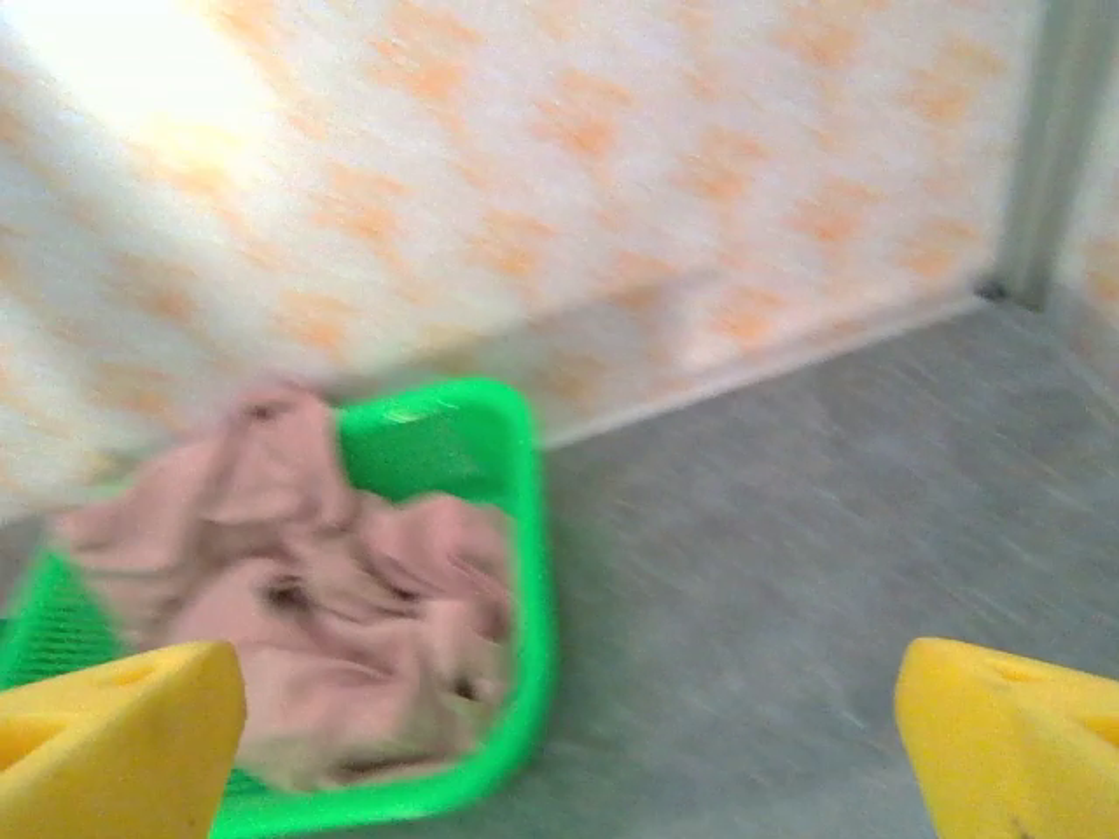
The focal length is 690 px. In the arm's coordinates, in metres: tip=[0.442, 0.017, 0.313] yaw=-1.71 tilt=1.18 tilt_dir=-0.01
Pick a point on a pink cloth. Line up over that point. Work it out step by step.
Pink cloth: pixel (359, 607)
Going straight down, the gripper lands: below the picture
Gap right in the picture ~ -0.242 m
Gap up in the picture ~ 0.168 m
Picture right, in the arm's axes = (cos(yaw), sin(yaw)) = (cos(-1.71), sin(-1.71)) = (-0.139, -0.990)
Picture up, in the arm's axes = (-sin(yaw), cos(yaw)) = (0.990, -0.139)
Move = gap right * picture right + gap up * picture up = -0.242 * (-0.139, -0.990) + 0.168 * (0.990, -0.139) = (0.200, 0.216) m
Target = tip + move = (0.442, 0.017) + (0.200, 0.216) = (0.642, 0.233) m
Length of the move = sqrt(0.200**2 + 0.216**2) = 0.294 m
Lined up already (within 0.02 m)? 0.294 >= 0.02, so no
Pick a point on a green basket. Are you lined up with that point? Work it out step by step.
Green basket: pixel (460, 437)
Going straight down, the gripper lands: below the picture
Gap right in the picture ~ -0.154 m
Gap up in the picture ~ 0.258 m
Picture right, in the arm's axes = (cos(yaw), sin(yaw)) = (cos(-1.71), sin(-1.71)) = (-0.139, -0.990)
Picture up, in the arm's axes = (-sin(yaw), cos(yaw)) = (0.990, -0.139)
Move = gap right * picture right + gap up * picture up = -0.154 * (-0.139, -0.990) + 0.258 * (0.990, -0.139) = (0.277, 0.117) m
Target = tip + move = (0.442, 0.017) + (0.277, 0.117) = (0.719, 0.134) m
Length of the move = sqrt(0.277**2 + 0.117**2) = 0.301 m
Lined up (within 0.02 m)? 0.301 >= 0.02, so no
